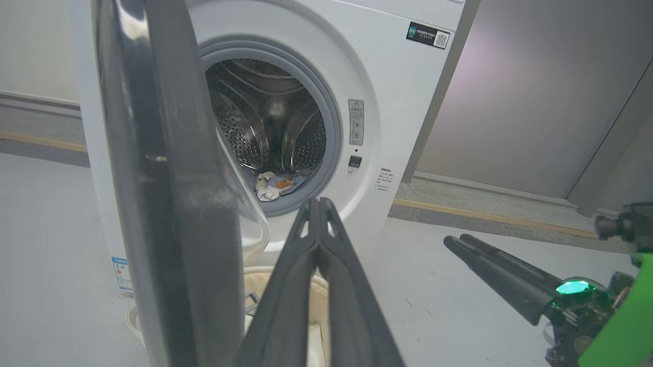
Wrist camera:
camera-to-spot at pixel (563, 250) distance (centimetres)	117.9
measured depth of the spot at pixel (536, 21) (centimetres)	102.3
depth of the spot at pixel (498, 185) (centimetres)	142.5
lens-to-spot at pixel (359, 241) distance (centimetres)	53.9
the spot at pixel (543, 39) distance to camera (centimetres)	105.1
